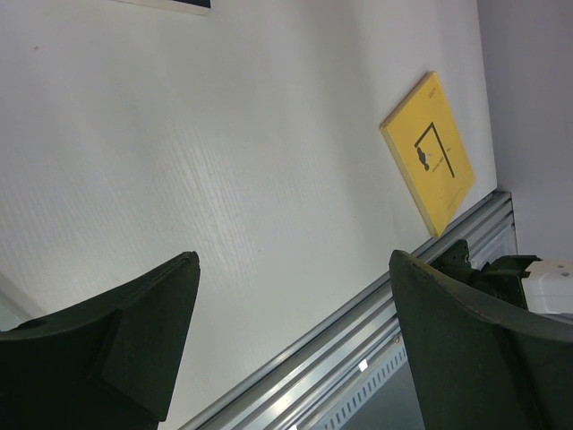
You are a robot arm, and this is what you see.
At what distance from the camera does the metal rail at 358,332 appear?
approx. 0.488 m
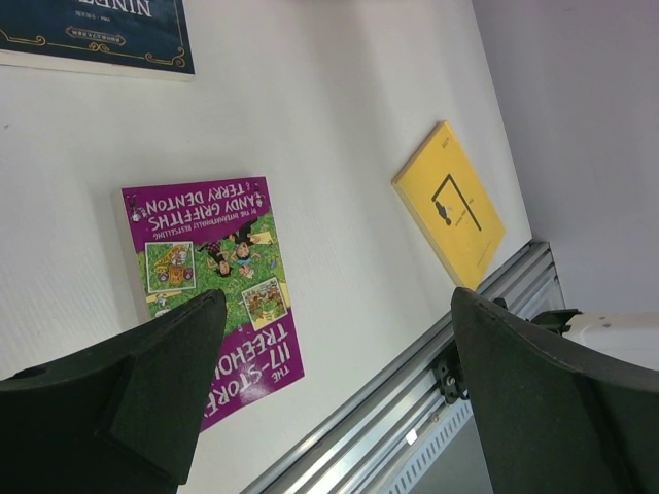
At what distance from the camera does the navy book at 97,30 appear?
approx. 0.298 m
